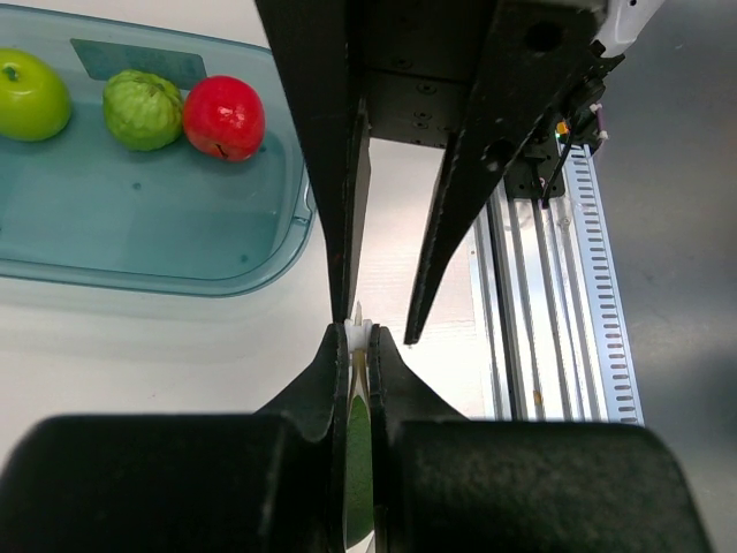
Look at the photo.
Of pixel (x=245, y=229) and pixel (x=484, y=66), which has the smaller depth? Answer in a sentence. Between pixel (x=245, y=229) and pixel (x=484, y=66), the one that comes first in depth is pixel (x=484, y=66).
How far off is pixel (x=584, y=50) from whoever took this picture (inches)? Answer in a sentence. The picture puts pixel (x=584, y=50) at a depth of 3.6 inches.
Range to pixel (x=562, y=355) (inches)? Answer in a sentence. In camera coordinates, pixel (x=562, y=355) has a depth of 18.6 inches.
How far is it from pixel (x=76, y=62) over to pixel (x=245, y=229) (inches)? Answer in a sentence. distance from pixel (x=76, y=62) to pixel (x=245, y=229) is roughly 9.2 inches
